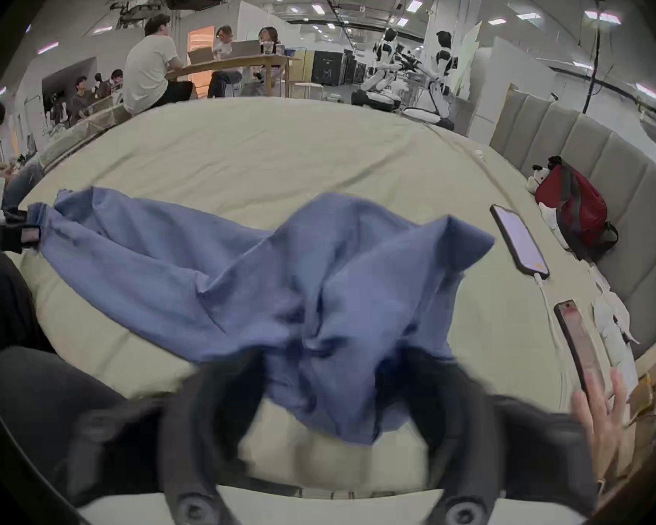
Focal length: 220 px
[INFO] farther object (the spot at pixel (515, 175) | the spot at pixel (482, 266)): the spot at pixel (515, 175)
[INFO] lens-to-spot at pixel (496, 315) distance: 17.5 centimeters
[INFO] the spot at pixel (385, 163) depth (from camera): 36.6 centimeters
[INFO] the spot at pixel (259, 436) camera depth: 10.2 centimeters
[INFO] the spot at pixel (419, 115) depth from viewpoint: 214.3 centimeters
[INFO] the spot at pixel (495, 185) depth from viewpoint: 40.6 centimeters
